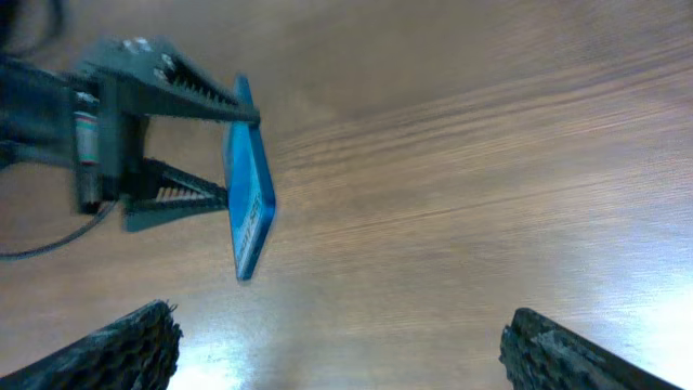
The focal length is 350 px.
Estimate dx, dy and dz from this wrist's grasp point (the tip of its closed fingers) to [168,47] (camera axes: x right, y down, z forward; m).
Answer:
(-0.113, -0.130, 0.131)

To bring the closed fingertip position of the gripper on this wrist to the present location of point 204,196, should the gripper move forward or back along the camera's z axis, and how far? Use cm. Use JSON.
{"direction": "forward", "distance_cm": 18.3}

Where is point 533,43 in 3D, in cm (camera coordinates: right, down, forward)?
(17.2, -13.6, 31.5)

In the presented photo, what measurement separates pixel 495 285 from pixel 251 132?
0.801ft

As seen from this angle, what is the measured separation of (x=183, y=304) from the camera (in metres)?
0.427

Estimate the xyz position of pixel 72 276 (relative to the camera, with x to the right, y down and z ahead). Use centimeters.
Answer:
(-39.0, 11.9, 50.0)

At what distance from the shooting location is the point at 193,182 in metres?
0.285

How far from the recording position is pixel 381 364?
0.341 m

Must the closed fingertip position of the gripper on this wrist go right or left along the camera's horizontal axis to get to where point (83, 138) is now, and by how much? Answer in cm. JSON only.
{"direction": "left", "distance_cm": 16.0}

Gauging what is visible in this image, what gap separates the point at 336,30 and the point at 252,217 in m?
0.265

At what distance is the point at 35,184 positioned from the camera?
54.4cm

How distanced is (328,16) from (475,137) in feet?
0.688

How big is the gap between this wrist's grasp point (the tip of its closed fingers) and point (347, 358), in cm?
28.9

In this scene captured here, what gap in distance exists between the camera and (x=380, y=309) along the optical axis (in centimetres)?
34.5

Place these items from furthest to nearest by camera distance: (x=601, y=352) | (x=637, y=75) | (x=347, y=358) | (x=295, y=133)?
(x=295, y=133), (x=347, y=358), (x=637, y=75), (x=601, y=352)

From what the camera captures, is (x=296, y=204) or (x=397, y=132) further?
(x=296, y=204)

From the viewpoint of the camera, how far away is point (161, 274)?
0.443m

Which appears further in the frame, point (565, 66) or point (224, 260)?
point (224, 260)

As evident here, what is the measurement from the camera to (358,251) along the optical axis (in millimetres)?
357

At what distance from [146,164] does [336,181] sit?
177 millimetres

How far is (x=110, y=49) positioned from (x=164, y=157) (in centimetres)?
26.5

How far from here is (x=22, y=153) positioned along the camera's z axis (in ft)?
0.684

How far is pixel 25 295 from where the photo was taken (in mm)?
532

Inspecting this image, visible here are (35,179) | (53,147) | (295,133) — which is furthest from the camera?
(35,179)

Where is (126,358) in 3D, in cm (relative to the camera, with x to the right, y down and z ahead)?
(-4.6, 3.5, 7.4)

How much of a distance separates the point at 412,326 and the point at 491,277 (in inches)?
3.41

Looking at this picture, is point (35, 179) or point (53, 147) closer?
point (53, 147)
